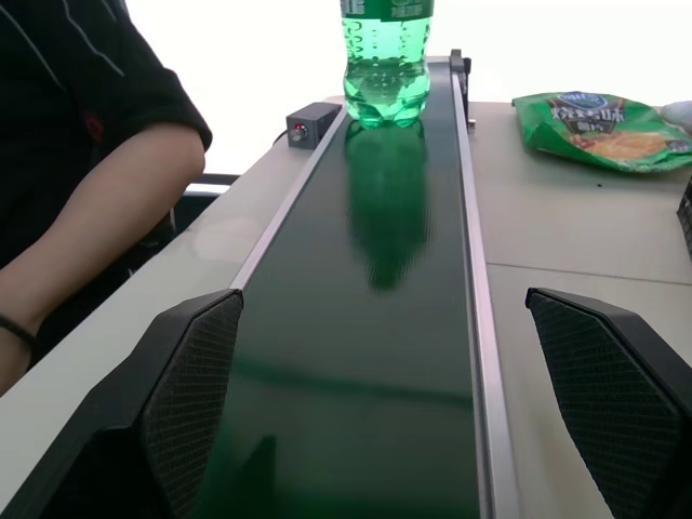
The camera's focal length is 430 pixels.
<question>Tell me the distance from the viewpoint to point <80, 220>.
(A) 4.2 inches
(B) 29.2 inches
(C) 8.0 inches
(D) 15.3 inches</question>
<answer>(D)</answer>
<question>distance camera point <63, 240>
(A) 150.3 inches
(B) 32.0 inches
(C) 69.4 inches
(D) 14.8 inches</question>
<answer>(D)</answer>
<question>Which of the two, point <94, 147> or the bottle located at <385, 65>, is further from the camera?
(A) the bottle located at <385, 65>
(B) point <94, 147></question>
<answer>(B)</answer>
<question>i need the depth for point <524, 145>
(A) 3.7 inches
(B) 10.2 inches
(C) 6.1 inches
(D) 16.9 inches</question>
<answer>(D)</answer>
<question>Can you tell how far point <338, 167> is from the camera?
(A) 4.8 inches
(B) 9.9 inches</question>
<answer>(B)</answer>
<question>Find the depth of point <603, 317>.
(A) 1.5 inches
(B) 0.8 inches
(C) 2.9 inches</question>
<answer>(C)</answer>
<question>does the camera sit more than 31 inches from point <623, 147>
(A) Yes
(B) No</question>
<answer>(B)</answer>
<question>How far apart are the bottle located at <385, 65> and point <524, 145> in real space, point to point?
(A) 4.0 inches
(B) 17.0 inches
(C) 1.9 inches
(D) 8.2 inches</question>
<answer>(D)</answer>
